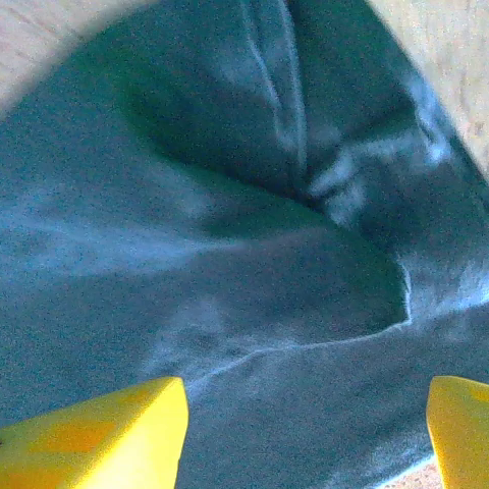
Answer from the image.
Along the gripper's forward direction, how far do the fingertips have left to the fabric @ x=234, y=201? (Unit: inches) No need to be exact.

2 in along the approach axis.

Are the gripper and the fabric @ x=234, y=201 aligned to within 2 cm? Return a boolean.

False

